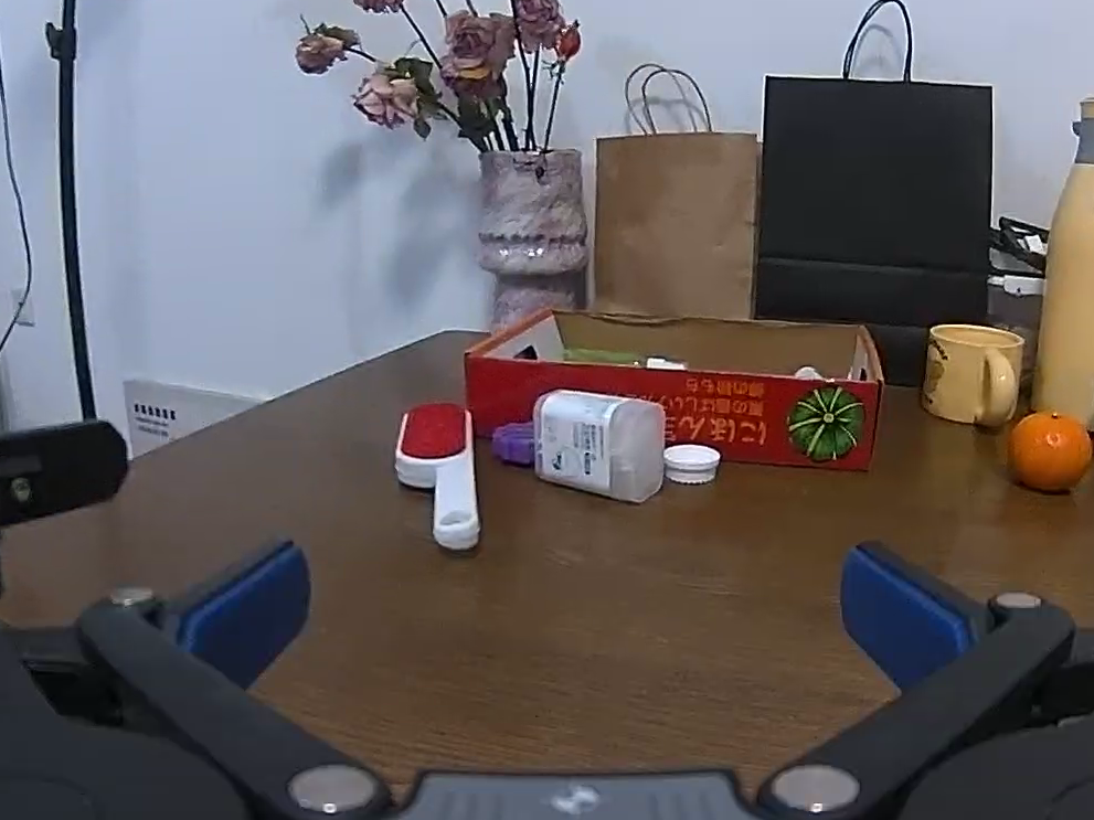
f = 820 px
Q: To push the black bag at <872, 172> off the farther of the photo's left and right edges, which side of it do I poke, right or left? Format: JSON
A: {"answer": "right"}
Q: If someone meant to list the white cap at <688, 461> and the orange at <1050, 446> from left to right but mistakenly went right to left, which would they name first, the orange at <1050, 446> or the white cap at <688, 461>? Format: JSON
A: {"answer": "the orange"}
